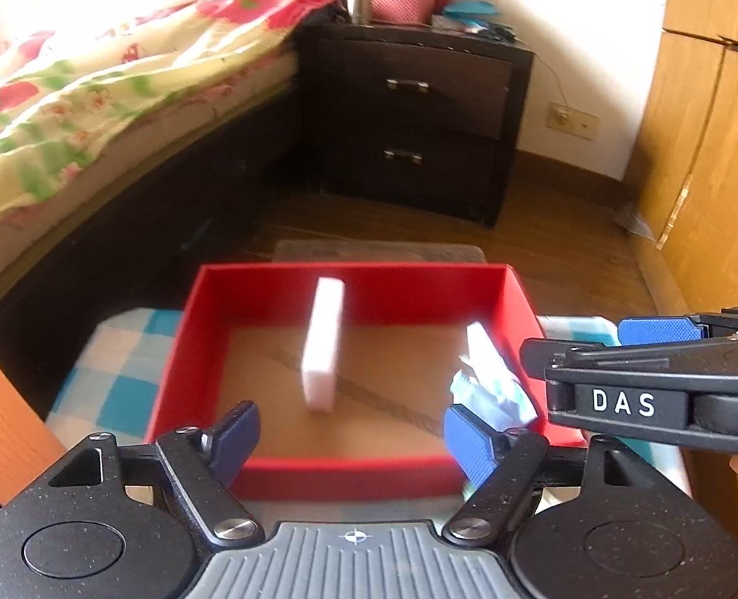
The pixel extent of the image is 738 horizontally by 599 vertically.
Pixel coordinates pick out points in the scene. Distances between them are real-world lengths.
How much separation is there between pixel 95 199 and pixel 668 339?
0.591 m

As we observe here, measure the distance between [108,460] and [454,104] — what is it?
0.938m

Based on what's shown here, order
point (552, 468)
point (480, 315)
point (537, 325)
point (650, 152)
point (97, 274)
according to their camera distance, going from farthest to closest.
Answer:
point (650, 152)
point (97, 274)
point (480, 315)
point (537, 325)
point (552, 468)

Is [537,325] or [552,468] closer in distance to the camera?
[552,468]

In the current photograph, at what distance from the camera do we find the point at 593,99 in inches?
40.26

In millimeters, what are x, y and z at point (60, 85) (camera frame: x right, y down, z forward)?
(-546, -397, 478)

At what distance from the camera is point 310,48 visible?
0.824m

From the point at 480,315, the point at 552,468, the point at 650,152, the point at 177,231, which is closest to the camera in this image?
the point at 552,468

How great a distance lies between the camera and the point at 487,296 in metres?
0.369

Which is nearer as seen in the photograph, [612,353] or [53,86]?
[612,353]

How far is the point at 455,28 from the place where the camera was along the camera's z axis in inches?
33.56

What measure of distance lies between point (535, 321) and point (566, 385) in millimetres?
210

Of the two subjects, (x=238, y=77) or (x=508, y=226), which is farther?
(x=508, y=226)

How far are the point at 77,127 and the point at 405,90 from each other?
702mm

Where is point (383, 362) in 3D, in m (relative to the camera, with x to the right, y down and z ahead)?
(0.013, 0.056, 0.349)

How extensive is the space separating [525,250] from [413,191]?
330 mm

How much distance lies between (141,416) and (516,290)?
0.343 meters

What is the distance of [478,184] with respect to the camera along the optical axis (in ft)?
3.139

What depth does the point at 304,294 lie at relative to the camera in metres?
0.356

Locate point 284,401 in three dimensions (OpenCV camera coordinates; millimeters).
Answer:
(-69, 83, 314)

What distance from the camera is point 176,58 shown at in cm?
59.5

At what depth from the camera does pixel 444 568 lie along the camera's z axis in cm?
4.9

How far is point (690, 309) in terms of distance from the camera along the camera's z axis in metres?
0.666
